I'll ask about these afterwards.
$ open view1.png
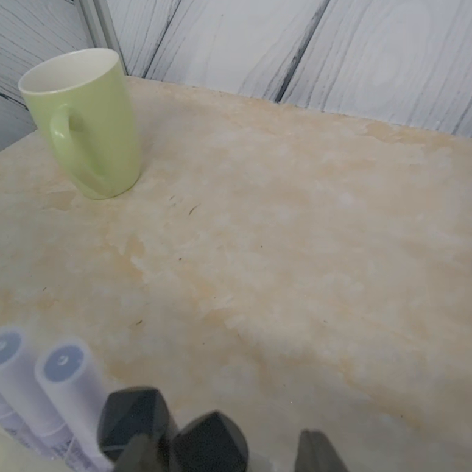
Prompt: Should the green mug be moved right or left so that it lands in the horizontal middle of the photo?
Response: Right

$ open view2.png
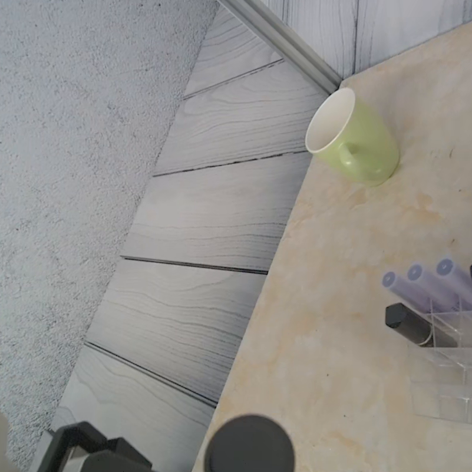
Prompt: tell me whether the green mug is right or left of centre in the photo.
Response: Right

